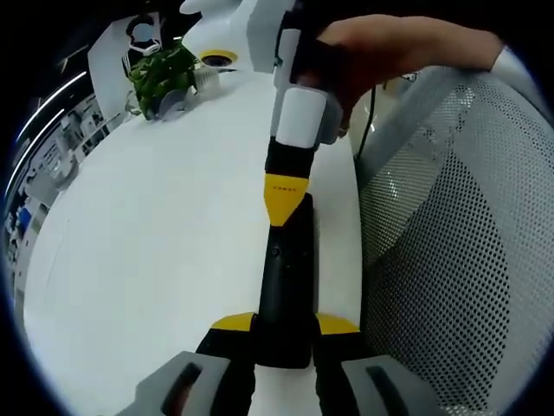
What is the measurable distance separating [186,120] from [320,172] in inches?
15.53

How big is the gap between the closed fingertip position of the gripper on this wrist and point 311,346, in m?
0.044

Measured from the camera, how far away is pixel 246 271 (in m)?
0.149

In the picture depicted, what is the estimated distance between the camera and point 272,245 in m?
0.128

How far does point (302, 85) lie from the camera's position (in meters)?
0.068

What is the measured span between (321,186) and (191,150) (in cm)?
23.1

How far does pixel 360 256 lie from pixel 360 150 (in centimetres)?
16.2

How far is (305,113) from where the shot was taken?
0.075 metres

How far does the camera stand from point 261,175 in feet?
0.718

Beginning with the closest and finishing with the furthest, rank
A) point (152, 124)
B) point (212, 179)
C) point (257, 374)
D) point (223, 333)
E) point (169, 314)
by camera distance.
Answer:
point (223, 333), point (257, 374), point (169, 314), point (212, 179), point (152, 124)

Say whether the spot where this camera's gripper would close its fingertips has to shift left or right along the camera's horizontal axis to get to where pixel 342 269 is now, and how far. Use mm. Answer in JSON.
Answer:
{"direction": "right", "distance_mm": 49}

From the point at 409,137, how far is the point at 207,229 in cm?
24.6

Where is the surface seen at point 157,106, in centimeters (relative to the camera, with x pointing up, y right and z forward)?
(37.2, -41.4, 38.5)

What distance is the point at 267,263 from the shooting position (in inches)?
4.79

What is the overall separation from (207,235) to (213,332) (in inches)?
4.41

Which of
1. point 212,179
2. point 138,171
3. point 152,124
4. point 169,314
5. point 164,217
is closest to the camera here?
point 169,314

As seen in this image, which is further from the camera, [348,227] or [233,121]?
[233,121]

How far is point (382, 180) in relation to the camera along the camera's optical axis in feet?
0.627

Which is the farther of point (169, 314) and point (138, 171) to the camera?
point (138, 171)

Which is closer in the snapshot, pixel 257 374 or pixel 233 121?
pixel 257 374

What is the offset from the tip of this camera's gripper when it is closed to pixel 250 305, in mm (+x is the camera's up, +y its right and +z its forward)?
(-15, -26, 8)

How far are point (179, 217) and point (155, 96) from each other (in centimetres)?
52.3

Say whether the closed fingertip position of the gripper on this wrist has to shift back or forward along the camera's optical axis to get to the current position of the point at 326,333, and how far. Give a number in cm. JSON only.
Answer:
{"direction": "back", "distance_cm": 4.5}

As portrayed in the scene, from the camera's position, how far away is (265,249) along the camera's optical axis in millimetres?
162

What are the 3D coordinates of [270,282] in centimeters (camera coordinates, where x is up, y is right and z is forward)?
(-3.8, -1.0, 11.3)

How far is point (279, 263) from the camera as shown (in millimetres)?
118

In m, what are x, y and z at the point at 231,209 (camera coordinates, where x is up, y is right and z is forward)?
(0.014, -0.059, 0.189)
